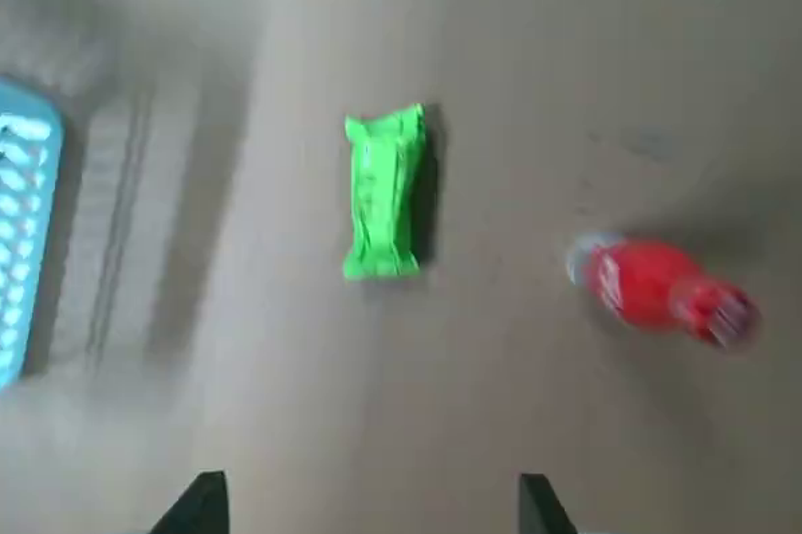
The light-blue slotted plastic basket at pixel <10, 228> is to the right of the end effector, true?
No
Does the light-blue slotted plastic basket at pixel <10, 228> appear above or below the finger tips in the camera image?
Above
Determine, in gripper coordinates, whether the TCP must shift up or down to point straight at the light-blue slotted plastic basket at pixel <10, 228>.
Up
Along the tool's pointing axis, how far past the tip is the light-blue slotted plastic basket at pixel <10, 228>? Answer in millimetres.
240 mm
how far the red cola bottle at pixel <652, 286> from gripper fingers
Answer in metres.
0.196 m
